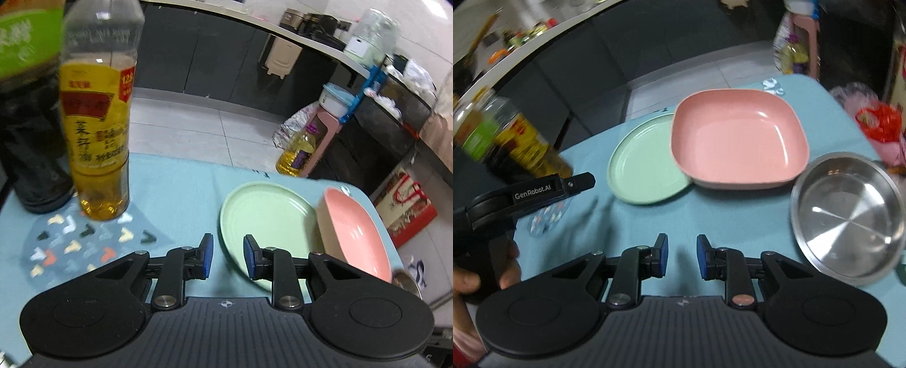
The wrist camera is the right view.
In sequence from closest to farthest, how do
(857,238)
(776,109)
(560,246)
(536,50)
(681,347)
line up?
(681,347), (857,238), (776,109), (560,246), (536,50)

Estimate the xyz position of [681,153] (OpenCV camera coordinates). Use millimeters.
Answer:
(1, -36, 221)

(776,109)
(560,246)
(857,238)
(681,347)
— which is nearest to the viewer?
(681,347)

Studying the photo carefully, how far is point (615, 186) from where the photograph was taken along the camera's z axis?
25.9 centimetres

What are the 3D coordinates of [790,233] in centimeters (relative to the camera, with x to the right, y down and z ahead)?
(9.7, 4.1, 16.5)

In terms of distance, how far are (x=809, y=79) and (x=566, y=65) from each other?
3.167ft

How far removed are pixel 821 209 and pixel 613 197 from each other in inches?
9.33

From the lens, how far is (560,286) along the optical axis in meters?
0.056

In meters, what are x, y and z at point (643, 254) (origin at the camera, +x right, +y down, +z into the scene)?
(-0.018, 0.032, 0.097)

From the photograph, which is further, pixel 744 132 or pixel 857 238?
pixel 744 132

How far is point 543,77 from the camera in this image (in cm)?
60.1

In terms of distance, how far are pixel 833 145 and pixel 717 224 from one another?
16.3 cm

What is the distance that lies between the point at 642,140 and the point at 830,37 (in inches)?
37.25

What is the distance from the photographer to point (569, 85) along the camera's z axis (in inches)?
30.22

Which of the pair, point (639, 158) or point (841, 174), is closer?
point (841, 174)

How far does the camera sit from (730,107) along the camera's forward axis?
0.241 meters

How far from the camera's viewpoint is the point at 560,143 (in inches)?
26.87

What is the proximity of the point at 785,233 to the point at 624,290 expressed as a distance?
154 millimetres

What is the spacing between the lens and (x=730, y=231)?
18.7cm

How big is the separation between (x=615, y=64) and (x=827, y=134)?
1543 mm

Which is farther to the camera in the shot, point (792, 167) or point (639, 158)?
point (639, 158)

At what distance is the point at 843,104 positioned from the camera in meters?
0.581

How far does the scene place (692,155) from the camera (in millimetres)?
229
